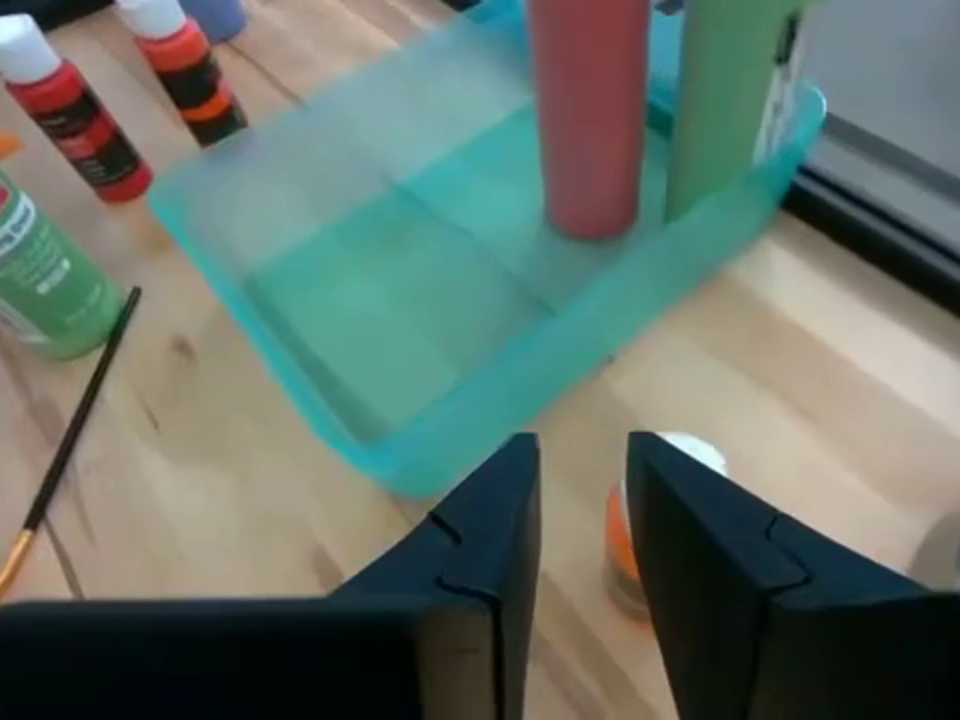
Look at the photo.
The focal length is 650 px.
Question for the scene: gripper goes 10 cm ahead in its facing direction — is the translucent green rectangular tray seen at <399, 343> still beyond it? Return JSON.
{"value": true}

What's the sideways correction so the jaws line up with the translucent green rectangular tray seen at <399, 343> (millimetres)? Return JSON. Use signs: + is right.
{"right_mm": -75}

